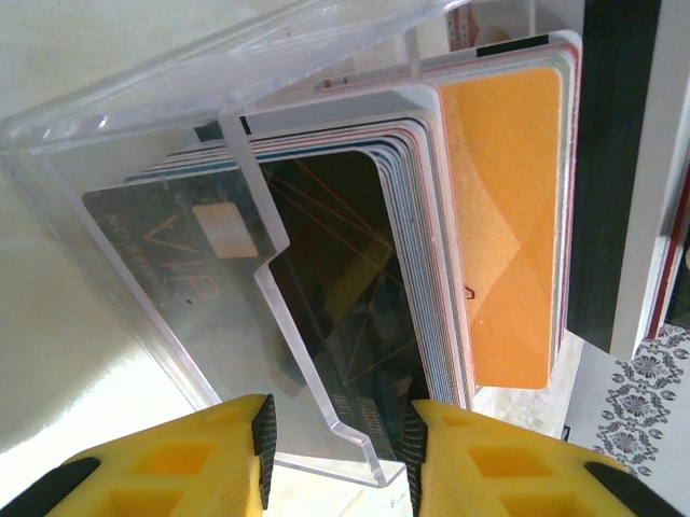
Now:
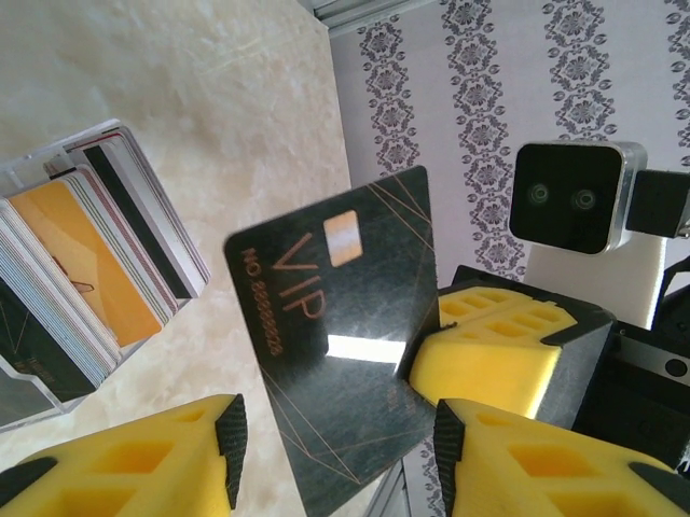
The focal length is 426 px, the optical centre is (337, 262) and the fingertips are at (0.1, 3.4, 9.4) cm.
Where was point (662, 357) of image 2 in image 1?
out of view
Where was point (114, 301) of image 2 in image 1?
[497, 327]
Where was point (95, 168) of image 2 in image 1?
[584, 48]
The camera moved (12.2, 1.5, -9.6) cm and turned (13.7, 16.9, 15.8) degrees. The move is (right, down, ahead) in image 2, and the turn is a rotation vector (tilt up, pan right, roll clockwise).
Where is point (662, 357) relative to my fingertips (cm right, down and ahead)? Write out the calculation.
In image 1: out of view, so can't triangulate
Depth ≈ 14.7 cm
Right of the camera ≈ 11.4 cm
Down from the camera ≈ 3.3 cm
Offset = (right, down, depth) - fingertips = (11.4, 3.3, 14.7) - (0.1, 3.4, 9.4) = (11.3, -0.1, 5.3) cm
Between the fingers? no
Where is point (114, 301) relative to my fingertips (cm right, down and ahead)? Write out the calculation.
In image 1: (497, 327)
Lens distortion: small
Without the rotation = (497, 327) rotated by (-13.7, -16.9, -15.8) degrees = (395, 398)
Disparity in x = 395 - 114 = 281 px
Pixels from centre = 395 - 337 = 58 px
Depth = (focal length * move right - pixels from centre * move ahead) / disparity = (426 * 12.2 - 58 * (-9.6)) / 281 = (5197.2 - (-556.8)) / 281 = 5754 / 281 = 20.5 cm
Right of the camera = (x - centre x) * depth / focal length = (114 - 337) * 20.5 / 426 = -10.7 cm
Down from the camera = (y - centre y) * depth / focal length = (301 - 262) * 20.5 / 426 = 1.9 cm
Offset = (right, down, depth) - fingertips = (-10.7, 1.9, 20.5) - (0.1, 3.4, 9.4) = (-10.8, -1.5, 11.1) cm
Between the fingers? no
